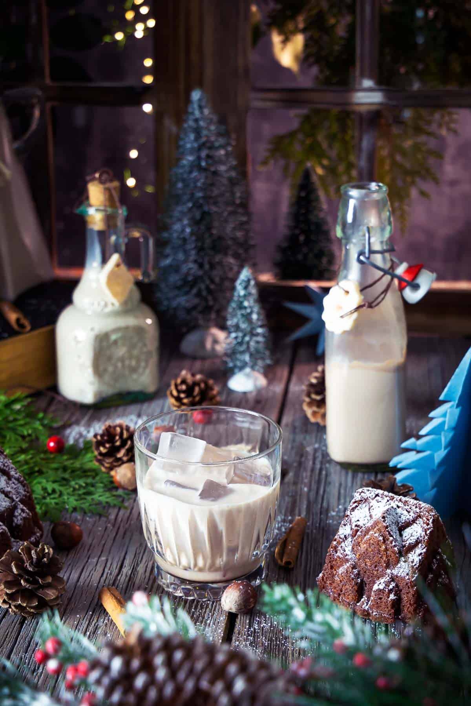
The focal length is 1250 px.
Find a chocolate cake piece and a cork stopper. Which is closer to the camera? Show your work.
Chocolate cake piece: at (386, 557), depth ≈ 67.9 cm
Cork stopper: at (103, 200), depth ≈ 92.2 cm
Compare the depths: 67.9 < 92.2
Closer to the camera: chocolate cake piece
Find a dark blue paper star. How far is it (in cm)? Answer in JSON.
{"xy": [312, 317], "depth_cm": 102.3}
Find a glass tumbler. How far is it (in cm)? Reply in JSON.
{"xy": [209, 497], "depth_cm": 69.0}
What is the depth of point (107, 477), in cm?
84.0
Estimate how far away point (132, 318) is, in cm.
95.1
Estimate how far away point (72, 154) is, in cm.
114.7
